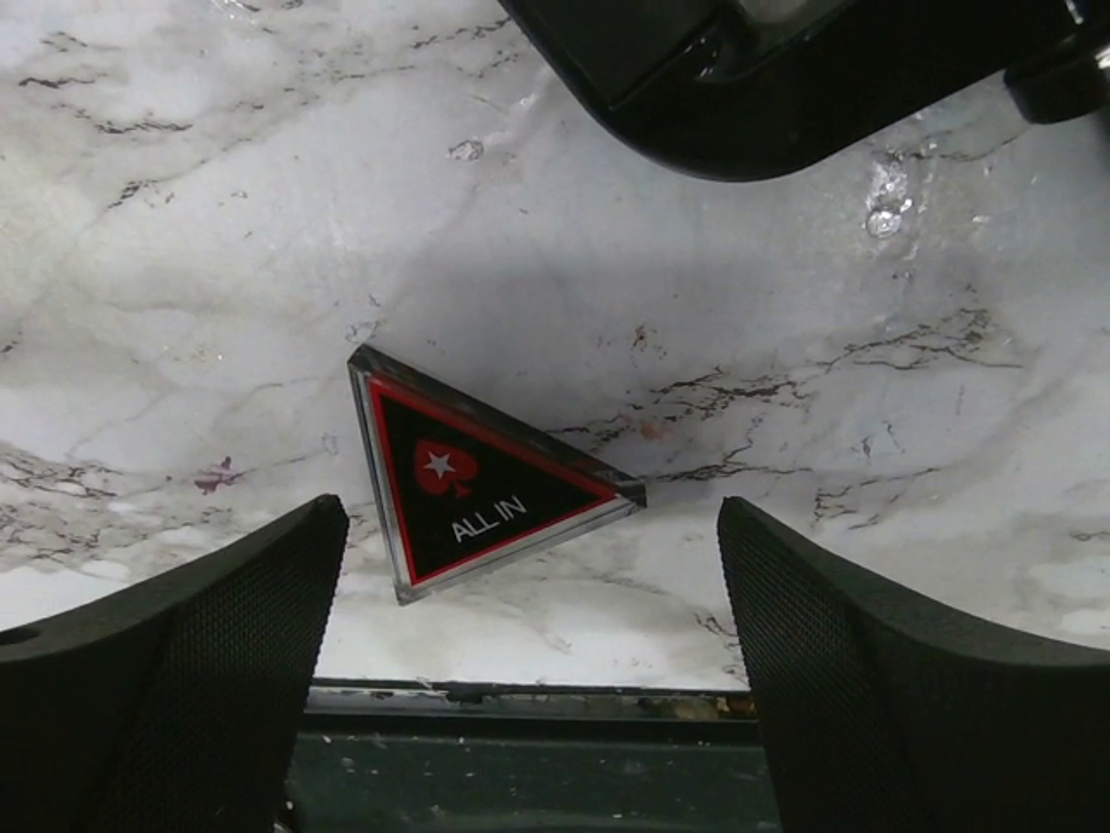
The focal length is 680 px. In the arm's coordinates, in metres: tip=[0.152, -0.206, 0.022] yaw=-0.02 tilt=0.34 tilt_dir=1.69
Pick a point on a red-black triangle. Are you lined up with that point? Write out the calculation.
Red-black triangle: pixel (476, 493)
Spot straight below the gripper: (532, 496)
Gap right in the picture ≈ -0.012 m
Gap up in the picture ≈ 0.000 m
Picture right, in the arm's axes = (cos(yaw), sin(yaw)) = (cos(-0.02), sin(-0.02)) = (1.000, -0.020)
Picture up, in the arm's axes = (-sin(yaw), cos(yaw)) = (0.020, 1.000)
Move = gap right * picture right + gap up * picture up = -0.012 * (1.000, -0.020) + 0.000 * (0.020, 1.000) = (-0.012, 0.000) m
New position = tip + move = (0.152, -0.206) + (-0.012, 0.000) = (0.140, -0.206) m
Length of the move = sqrt((-0.012)^2 + 0.000^2) = 0.012 m
Lined up (within 0.02 m)? 0.012 < 0.02, so yes
